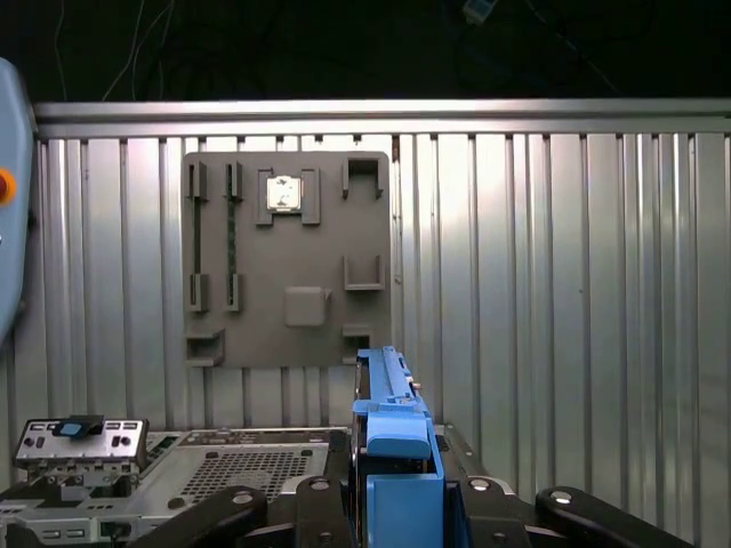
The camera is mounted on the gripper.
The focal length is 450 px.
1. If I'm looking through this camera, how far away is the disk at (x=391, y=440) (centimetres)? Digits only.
12.4
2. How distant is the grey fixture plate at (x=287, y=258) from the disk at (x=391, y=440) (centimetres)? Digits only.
35.0
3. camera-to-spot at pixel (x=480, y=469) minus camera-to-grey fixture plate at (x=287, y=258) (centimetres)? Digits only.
-10.7
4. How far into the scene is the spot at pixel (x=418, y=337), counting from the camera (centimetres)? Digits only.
47.3
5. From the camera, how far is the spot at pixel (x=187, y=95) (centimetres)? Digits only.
129.6
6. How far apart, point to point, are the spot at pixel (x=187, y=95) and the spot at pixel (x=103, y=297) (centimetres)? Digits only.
103.1
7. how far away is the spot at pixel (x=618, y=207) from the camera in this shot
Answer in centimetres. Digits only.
47.9
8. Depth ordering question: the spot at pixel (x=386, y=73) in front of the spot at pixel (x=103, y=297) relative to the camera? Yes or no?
no
